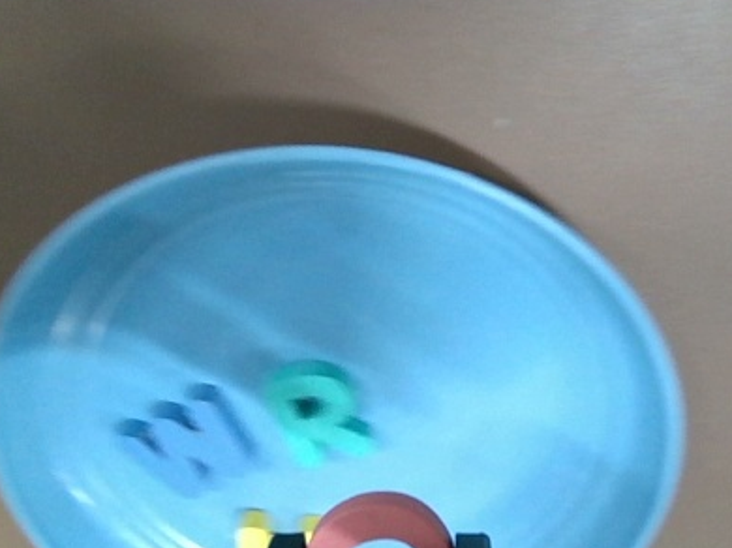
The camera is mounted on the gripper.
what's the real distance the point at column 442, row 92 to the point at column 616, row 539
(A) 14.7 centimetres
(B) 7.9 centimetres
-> A
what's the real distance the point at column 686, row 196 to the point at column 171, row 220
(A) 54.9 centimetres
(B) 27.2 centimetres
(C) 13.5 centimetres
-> C
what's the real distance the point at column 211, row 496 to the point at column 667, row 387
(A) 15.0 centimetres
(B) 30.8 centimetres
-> A
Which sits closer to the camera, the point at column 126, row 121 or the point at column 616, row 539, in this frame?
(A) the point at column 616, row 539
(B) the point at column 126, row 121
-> B
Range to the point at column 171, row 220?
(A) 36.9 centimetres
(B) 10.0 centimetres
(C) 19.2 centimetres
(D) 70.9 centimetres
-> C
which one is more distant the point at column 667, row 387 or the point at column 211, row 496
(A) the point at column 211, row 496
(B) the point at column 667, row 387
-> A
